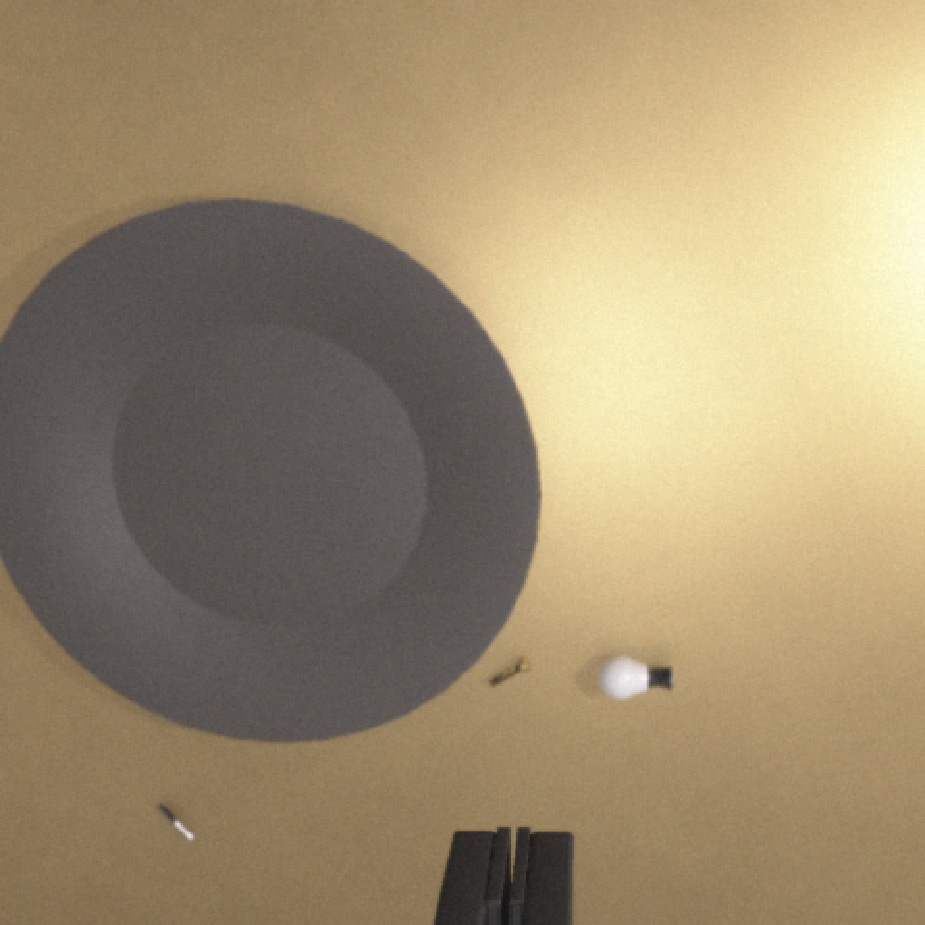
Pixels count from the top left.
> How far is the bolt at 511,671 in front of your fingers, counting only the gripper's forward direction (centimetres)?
31.2 cm in the pointing direction.
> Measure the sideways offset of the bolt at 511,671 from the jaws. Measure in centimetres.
Maybe 2.5 cm left.
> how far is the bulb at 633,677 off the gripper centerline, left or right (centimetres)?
From here, 3.3 cm right.
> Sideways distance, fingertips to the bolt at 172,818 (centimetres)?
Something like 19.8 cm left.
